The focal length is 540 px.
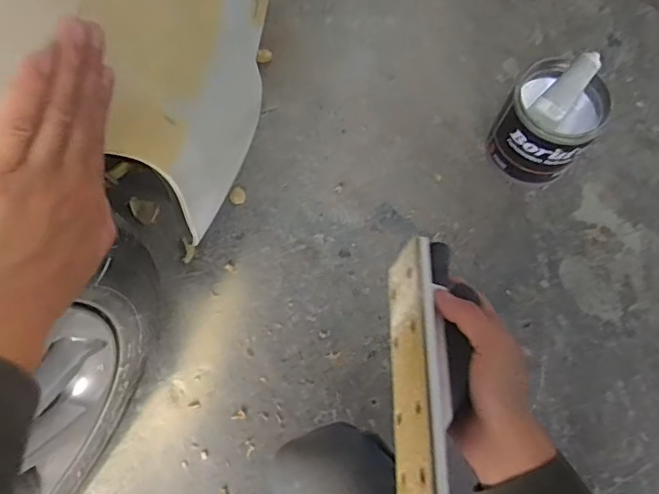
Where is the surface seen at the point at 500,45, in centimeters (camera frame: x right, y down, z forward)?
(33.0, -38.9, 105.0)

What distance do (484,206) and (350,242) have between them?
24.9cm

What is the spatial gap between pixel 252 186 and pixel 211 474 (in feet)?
1.506

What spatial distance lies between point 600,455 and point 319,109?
28.85 inches

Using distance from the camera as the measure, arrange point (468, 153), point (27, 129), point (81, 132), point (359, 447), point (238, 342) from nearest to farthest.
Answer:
point (27, 129) → point (81, 132) → point (359, 447) → point (238, 342) → point (468, 153)

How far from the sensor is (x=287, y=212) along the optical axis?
91.9 centimetres

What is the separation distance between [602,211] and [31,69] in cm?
94.1

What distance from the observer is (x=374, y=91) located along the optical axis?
1.007 meters

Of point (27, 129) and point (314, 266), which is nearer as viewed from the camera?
point (27, 129)

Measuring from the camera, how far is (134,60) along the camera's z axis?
0.363 metres

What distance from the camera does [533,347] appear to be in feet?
2.898

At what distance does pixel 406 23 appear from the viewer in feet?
3.465

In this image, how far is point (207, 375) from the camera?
0.820 metres

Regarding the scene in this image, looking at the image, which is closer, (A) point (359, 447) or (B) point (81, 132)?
(B) point (81, 132)

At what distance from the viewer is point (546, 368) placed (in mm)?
876

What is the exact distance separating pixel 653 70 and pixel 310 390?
3.062 feet

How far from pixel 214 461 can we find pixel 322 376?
0.645 feet

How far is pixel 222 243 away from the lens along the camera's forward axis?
0.896 m

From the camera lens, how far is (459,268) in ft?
3.154

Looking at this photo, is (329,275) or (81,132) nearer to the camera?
(81,132)

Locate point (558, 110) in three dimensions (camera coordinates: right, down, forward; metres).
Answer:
(0.362, -0.216, 0.863)

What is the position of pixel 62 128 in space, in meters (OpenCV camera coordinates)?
(-0.146, -0.065, 0.294)

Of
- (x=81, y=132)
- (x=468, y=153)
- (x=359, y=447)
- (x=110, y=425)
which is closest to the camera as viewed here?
(x=81, y=132)
